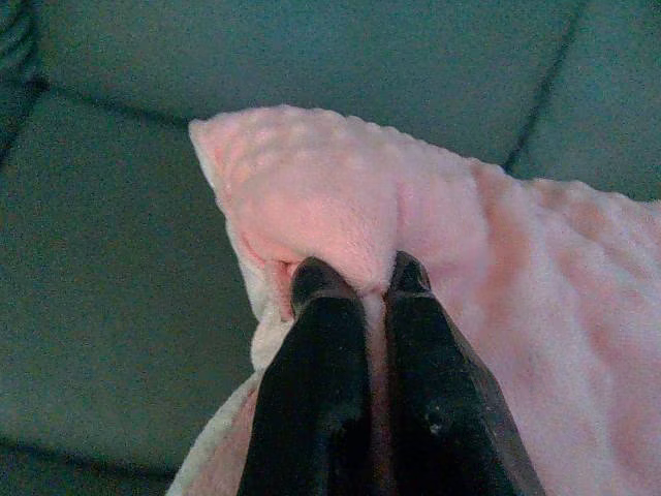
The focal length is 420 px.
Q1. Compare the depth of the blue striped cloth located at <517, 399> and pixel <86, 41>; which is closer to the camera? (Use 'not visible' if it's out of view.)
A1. not visible

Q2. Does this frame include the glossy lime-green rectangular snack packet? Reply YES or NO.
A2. NO.

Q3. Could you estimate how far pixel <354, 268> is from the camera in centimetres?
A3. 8.8

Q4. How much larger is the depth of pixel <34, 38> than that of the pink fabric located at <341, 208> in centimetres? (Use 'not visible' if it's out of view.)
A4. 24.9

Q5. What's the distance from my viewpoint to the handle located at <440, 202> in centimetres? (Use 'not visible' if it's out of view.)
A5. not visible

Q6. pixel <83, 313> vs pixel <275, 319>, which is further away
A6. pixel <83, 313>

